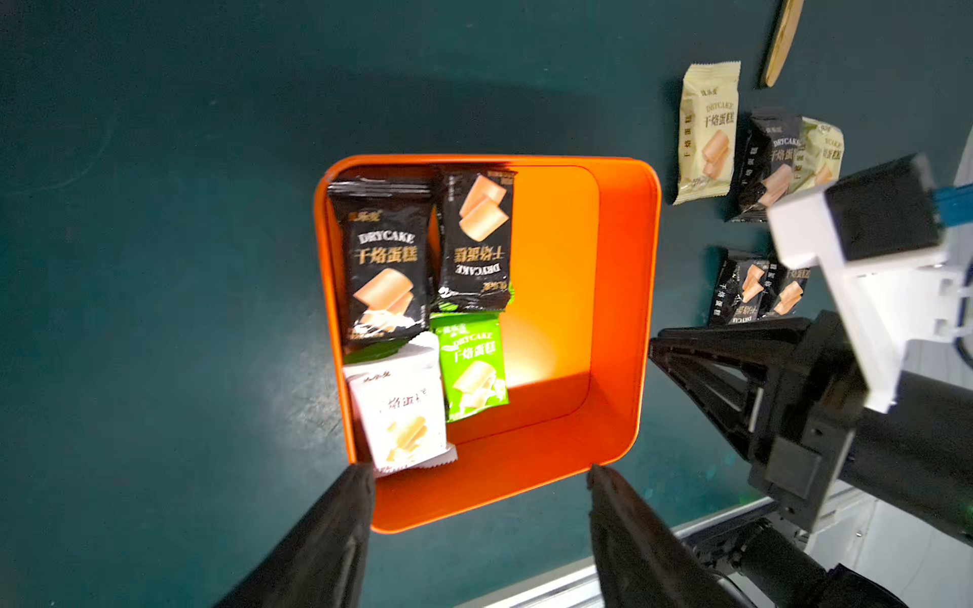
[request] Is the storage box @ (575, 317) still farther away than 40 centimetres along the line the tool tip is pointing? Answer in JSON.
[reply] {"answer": false}
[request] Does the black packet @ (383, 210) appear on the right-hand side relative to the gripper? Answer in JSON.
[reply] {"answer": false}
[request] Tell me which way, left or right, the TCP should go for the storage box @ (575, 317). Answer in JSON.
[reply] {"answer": "right"}
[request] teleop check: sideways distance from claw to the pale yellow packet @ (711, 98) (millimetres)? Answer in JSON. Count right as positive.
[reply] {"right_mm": 161}
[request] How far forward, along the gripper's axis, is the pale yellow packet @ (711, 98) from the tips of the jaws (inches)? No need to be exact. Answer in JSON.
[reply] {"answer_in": 8}
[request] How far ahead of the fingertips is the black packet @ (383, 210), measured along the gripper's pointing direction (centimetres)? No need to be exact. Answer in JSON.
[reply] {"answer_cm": 11}
